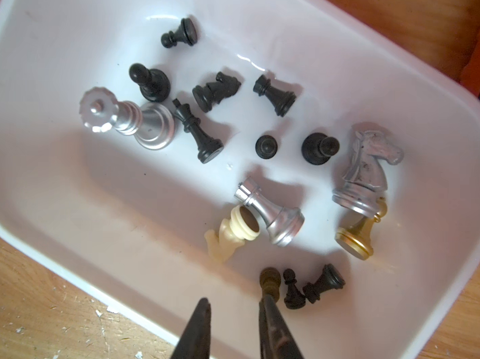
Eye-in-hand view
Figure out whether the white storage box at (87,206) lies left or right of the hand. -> left
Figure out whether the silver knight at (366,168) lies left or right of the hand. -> right
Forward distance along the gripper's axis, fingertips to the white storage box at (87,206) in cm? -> 7.4
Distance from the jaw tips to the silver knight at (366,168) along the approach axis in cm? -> 7.1
